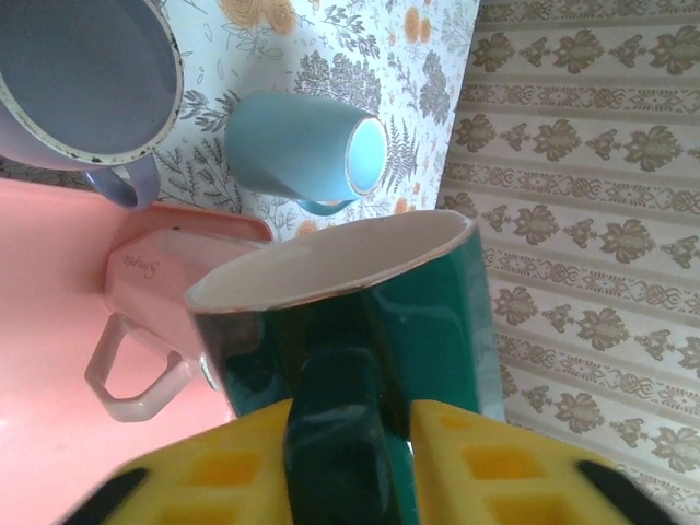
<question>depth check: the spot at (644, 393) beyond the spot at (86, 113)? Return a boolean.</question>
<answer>true</answer>
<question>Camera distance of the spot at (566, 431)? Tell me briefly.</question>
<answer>Maybe 67.6 cm.</answer>
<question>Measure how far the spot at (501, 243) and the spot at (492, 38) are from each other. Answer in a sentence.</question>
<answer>That's roughly 36.3 cm.</answer>
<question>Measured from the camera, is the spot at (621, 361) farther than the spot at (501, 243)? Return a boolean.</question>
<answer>false</answer>
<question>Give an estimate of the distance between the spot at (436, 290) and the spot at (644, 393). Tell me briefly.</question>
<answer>approx 68.9 cm</answer>
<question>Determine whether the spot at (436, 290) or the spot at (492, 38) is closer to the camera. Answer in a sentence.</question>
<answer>The closer one is the spot at (436, 290).</answer>
